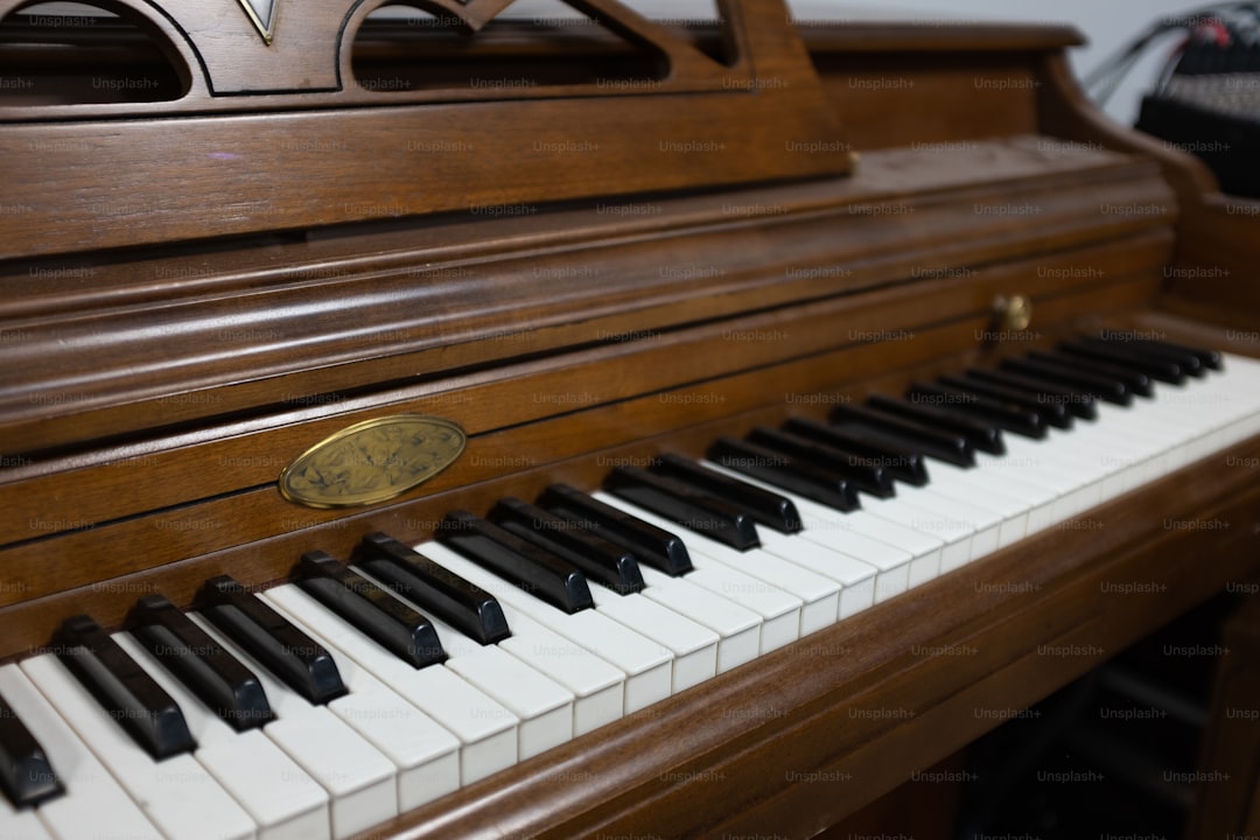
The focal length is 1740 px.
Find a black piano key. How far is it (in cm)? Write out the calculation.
Location: (866, 448)
Endpoints: (789, 420), (930, 476)
Apparent size = sqrt((930 - 789)^2 + (476 - 420)^2) = 152 px
True size: about 7.8 cm
Depth = focal length * true size / apparent size = 1740 * 7.8 / 152 = 89.3 cm
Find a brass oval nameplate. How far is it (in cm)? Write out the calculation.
Location: (372, 461)
Endpoints: (280, 489), (463, 433)
Apparent size = sqrt((463 - 280)^2 + (489 - 433)^2) = 191 px
True size: about 8.4 cm
Depth = focal length * true size / apparent size = 1740 * 8.4 / 191 = 76.5 cm
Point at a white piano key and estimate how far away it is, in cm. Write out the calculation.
Location: (560, 664)
Endpoints: (426, 555), (623, 712)
Apparent size = sqrt((623 - 426)^2 + (712 - 555)^2) = 252 px
True size: about 10.0 cm
Depth = focal length * true size / apparent size = 1740 * 10.0 / 252 = 69.0 cm
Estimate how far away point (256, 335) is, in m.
0.731
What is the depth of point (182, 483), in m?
0.716
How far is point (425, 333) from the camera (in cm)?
77.3
